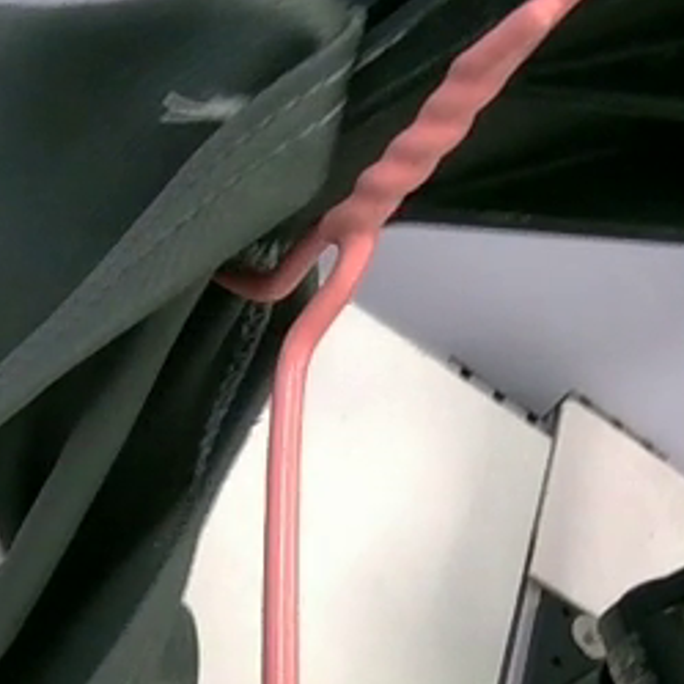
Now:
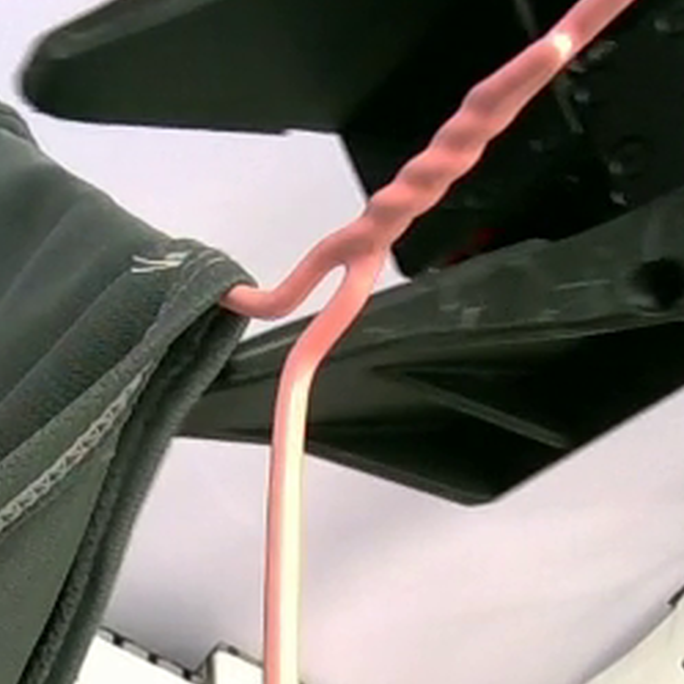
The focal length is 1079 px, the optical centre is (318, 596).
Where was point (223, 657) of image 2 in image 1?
[573, 406]
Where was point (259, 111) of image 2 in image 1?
moved
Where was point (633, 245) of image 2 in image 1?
out of view
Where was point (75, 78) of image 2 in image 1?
moved
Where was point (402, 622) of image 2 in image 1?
out of view
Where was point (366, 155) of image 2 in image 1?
out of view
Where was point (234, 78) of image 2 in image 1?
out of view
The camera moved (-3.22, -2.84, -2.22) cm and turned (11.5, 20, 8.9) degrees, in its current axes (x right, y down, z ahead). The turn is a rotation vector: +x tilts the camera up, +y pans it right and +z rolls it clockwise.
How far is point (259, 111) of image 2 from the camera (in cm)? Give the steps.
Match in image 1: it moved, so can't triangulate
Depth by eye ≈ 20.4 cm
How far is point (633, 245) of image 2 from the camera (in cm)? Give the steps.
Match in image 1: out of view, so can't triangulate
Depth by eye ≈ 16.2 cm
